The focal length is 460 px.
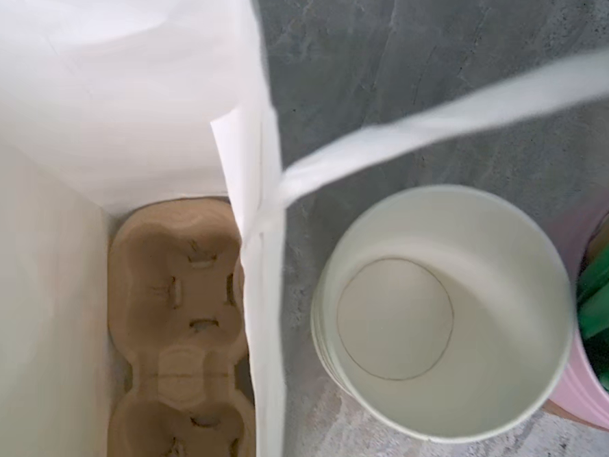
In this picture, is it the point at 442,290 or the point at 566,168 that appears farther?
the point at 566,168

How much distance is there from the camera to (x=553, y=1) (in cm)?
39.0

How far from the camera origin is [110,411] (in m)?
0.290

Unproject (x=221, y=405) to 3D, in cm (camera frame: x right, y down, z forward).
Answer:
(-5.4, 10.9, 28.8)

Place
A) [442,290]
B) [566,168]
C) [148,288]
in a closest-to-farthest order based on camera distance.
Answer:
[442,290] < [148,288] < [566,168]

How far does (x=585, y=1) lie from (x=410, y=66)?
0.134 meters

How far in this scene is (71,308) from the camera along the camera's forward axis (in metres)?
0.247

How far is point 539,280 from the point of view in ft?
0.579

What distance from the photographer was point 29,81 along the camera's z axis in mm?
144

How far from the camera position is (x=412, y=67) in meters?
0.379

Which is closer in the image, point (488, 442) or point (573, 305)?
point (573, 305)

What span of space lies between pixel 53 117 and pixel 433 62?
293 millimetres

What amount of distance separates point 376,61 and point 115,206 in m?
0.222

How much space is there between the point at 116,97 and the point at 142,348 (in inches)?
7.17

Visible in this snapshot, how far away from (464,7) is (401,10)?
0.151 ft

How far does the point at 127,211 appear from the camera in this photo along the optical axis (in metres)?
0.311

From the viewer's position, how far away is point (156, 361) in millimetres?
289

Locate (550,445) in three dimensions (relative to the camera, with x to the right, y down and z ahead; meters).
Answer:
(0.166, 0.141, 0.322)

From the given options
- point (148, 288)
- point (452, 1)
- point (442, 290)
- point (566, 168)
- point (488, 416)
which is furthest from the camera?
point (452, 1)

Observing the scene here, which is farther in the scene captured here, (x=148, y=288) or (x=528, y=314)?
(x=148, y=288)

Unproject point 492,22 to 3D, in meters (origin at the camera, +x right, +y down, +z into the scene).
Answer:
(0.138, -0.142, 0.387)

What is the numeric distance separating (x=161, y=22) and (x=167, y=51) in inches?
0.46

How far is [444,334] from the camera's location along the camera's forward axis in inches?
9.79
